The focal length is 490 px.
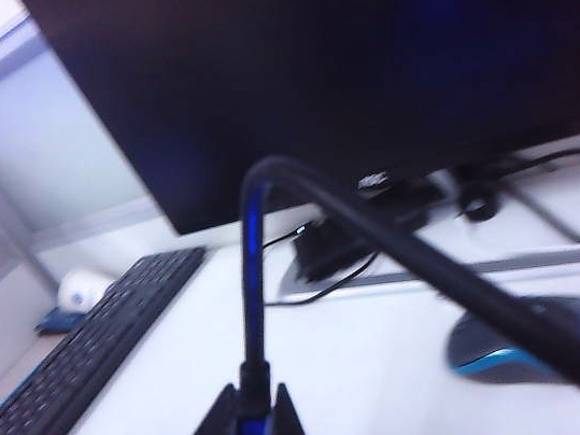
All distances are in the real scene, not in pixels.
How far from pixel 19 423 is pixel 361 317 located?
0.38 meters

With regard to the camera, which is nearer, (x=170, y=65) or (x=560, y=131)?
(x=560, y=131)

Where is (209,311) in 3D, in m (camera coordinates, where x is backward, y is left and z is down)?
(-0.583, 0.095, 0.110)

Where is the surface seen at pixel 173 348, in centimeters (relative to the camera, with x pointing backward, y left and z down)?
(-55.5, 12.9, 14.5)

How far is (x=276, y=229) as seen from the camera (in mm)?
656

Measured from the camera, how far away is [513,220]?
1.472 ft

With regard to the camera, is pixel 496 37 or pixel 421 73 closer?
pixel 496 37

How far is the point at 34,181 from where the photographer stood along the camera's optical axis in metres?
0.81

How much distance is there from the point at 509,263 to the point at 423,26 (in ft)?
0.67

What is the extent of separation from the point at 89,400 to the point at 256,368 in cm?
51.0

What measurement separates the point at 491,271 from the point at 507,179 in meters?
0.14

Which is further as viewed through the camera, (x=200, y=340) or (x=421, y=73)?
(x=200, y=340)

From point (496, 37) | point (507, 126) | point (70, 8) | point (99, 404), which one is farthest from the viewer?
point (99, 404)

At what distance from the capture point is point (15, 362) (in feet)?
2.83

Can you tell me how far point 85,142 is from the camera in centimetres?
71.9

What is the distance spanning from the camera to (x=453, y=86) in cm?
37.0

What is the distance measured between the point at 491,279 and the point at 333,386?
15.4cm

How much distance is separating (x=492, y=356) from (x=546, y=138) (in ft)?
0.57

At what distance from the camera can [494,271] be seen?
402 mm

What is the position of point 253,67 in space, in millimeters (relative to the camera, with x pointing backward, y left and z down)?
(-425, 32, -131)

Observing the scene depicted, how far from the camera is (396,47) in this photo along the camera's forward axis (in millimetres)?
368

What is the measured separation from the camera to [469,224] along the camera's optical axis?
47.5cm

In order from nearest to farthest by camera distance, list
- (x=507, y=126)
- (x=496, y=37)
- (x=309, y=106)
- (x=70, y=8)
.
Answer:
(x=496, y=37), (x=507, y=126), (x=309, y=106), (x=70, y=8)
